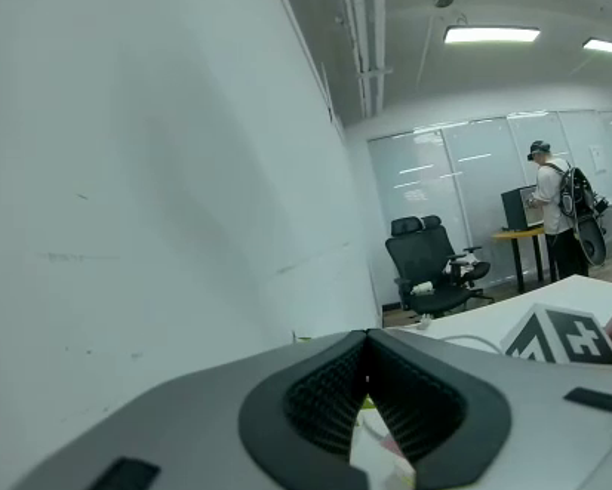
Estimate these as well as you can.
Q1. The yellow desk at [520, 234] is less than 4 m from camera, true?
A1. yes

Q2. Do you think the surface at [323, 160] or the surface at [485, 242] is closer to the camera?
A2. the surface at [323, 160]

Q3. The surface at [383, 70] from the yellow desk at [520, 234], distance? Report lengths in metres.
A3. about 2.27 m

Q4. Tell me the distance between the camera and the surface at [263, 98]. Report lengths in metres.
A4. about 0.48 m

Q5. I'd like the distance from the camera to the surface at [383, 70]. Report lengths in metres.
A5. about 1.76 m

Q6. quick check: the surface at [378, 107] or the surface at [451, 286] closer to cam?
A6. the surface at [451, 286]

